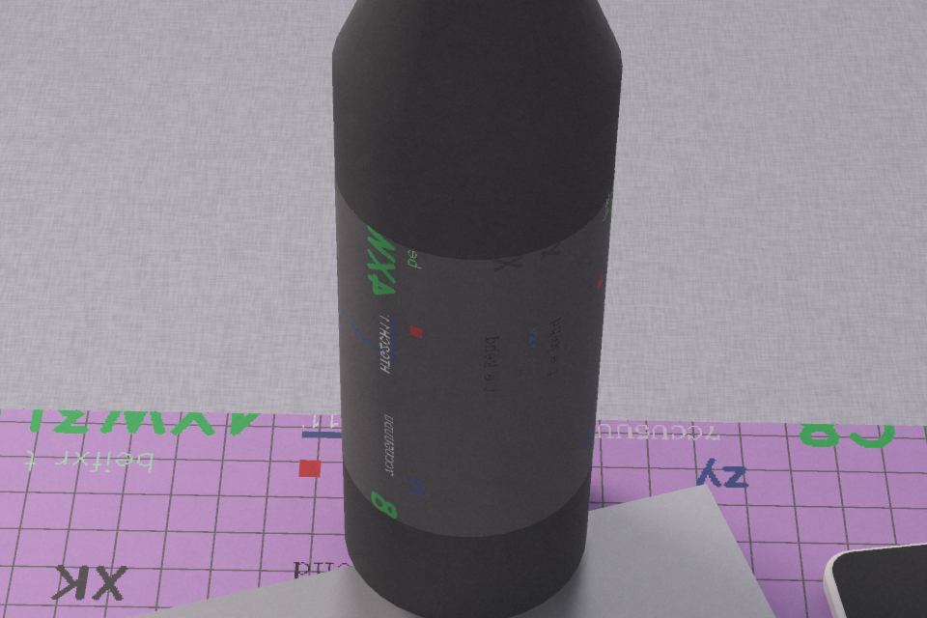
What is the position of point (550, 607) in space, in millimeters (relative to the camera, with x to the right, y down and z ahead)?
(27, 91, 752)

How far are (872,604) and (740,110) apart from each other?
168.7cm

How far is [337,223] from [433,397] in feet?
0.179

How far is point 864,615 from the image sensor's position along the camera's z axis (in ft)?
2.433

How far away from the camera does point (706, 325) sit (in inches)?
86.01

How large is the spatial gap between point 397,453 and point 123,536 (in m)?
0.114

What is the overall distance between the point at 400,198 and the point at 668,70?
1833mm

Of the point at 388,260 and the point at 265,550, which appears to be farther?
the point at 265,550

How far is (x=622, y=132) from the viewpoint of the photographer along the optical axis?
2374 millimetres

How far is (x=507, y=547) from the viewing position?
2.381 ft

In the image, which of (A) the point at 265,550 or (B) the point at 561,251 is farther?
(A) the point at 265,550

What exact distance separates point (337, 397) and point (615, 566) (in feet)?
4.459

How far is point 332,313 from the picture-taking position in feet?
7.181

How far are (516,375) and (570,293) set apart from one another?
0.028 metres

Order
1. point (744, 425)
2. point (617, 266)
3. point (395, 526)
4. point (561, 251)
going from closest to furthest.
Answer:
point (561, 251), point (395, 526), point (744, 425), point (617, 266)

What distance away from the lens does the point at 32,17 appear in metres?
2.490

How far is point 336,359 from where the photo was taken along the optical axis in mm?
2147

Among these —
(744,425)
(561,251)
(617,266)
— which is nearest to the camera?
(561,251)

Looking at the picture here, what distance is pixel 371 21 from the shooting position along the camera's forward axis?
0.623 m

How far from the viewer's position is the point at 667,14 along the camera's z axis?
2.510 meters

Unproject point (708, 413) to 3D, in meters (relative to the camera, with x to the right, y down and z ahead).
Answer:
(0.209, 0.089, 2.107)

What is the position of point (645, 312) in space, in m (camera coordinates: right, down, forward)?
(0.162, 0.003, 2.196)
